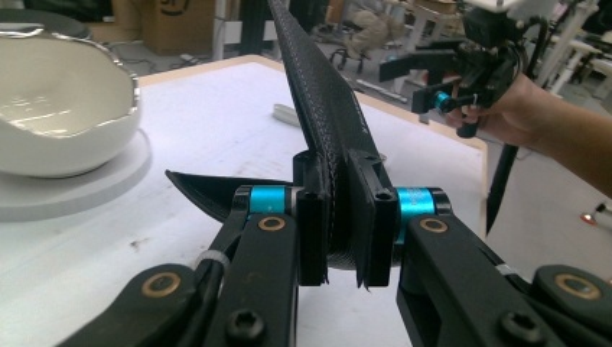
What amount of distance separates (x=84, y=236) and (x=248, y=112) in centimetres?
29.0

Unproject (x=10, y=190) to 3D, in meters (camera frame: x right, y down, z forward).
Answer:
(-0.235, 0.013, 0.248)

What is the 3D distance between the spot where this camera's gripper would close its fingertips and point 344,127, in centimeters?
3.6

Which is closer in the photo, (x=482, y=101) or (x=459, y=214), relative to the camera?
(x=482, y=101)

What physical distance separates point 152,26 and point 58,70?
2346 millimetres

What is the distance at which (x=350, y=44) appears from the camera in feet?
9.81

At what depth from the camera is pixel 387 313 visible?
0.803 ft

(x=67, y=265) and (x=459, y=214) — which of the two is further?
(x=459, y=214)

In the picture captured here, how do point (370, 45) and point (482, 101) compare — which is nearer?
point (482, 101)

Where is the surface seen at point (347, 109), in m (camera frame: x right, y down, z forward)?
(0.019, -0.030, 0.147)

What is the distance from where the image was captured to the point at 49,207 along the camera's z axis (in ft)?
0.81

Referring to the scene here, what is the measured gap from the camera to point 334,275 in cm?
26.4

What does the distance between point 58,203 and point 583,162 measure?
52.5 cm

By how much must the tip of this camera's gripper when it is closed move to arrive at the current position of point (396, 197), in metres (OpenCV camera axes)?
(0.015, -0.001, -0.030)

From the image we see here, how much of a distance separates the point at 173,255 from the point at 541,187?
8.186 ft

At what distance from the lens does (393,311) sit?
0.25 meters

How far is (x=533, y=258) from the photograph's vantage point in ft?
4.77

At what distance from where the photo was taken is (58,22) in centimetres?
98.8

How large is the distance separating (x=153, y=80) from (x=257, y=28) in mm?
1060

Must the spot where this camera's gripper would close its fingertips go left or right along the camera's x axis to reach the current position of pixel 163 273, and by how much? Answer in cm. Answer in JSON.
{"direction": "left", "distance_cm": 3.7}

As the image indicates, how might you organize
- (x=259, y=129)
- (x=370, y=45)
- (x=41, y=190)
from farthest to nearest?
(x=370, y=45), (x=259, y=129), (x=41, y=190)

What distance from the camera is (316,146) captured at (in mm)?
117

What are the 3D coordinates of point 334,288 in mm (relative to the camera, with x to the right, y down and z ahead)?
(23, 93, 253)

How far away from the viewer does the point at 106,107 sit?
0.30 metres

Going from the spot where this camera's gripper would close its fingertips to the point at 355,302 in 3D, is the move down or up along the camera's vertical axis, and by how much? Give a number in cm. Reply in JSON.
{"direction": "down", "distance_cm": 9.4}

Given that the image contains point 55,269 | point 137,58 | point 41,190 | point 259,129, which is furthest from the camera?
point 137,58

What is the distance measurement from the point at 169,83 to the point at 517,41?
0.47 m
